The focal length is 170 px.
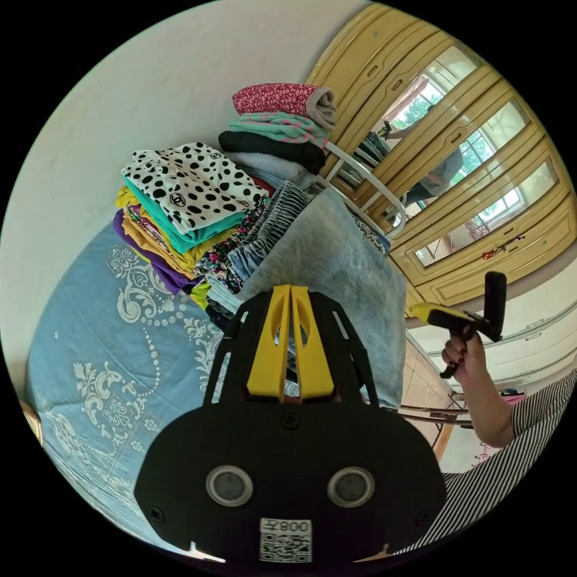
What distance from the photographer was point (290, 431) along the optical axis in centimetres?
4.4

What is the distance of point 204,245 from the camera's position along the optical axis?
355 millimetres

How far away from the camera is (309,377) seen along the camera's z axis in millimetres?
67

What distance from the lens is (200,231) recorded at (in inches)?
12.69

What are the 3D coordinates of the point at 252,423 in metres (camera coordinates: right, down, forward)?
(-0.013, 0.043, 0.046)

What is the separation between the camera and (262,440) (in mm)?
41

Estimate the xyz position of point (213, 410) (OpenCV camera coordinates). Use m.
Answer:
(-0.028, 0.041, 0.048)

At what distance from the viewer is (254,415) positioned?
0.048 metres

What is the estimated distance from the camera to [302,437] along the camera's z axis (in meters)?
0.042

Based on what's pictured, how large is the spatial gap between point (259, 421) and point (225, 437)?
1.3 cm

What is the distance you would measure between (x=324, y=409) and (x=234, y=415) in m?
0.031

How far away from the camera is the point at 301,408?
51mm

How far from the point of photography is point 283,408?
5.1 cm

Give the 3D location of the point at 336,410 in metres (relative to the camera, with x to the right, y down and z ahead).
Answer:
(0.015, 0.040, 0.050)
